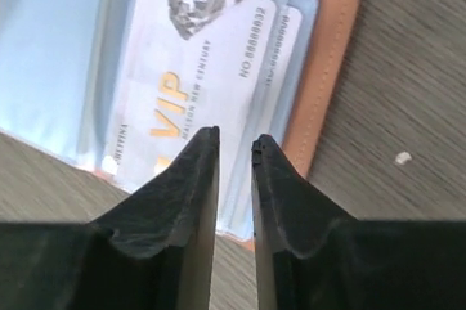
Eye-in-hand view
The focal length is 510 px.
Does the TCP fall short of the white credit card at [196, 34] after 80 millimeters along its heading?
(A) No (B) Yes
A

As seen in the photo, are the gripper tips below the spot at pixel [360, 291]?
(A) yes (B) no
B

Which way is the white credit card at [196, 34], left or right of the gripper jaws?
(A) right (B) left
B

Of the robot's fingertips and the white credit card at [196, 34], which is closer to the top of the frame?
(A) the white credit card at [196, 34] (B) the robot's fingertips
A

